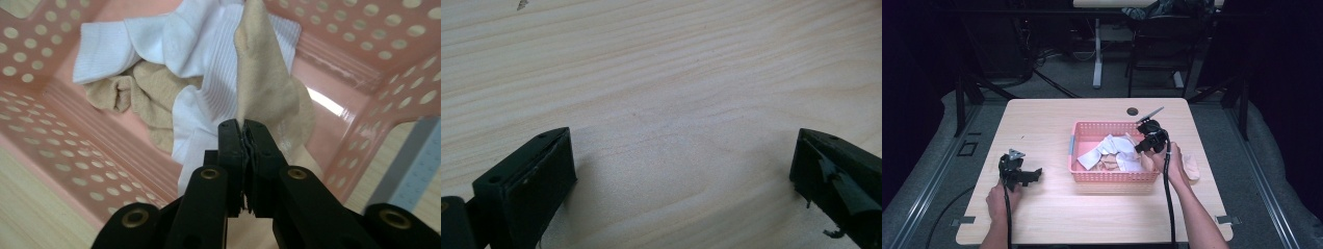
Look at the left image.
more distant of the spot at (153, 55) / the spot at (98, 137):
the spot at (98, 137)
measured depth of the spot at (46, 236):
20.7 cm
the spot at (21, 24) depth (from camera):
18.4 cm
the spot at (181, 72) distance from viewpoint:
17.8 cm
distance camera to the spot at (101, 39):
22.0 cm
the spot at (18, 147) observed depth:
13.2 cm
